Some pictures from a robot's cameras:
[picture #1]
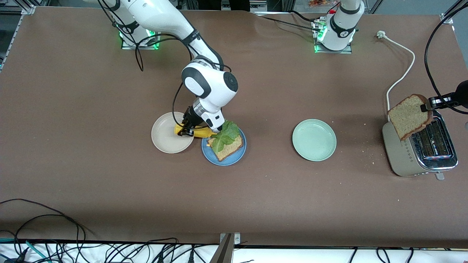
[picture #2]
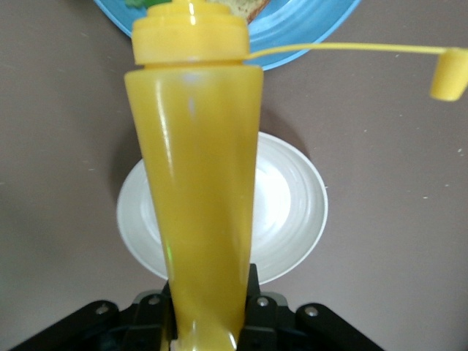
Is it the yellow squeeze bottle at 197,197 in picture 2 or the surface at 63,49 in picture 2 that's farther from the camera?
Looks like the surface at 63,49 in picture 2.

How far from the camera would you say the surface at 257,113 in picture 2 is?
Maybe 84 millimetres.

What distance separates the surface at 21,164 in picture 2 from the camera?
Depth: 240 millimetres.

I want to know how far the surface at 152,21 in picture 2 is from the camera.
Looks like 69 millimetres.

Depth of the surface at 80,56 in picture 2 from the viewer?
199 millimetres, roughly.

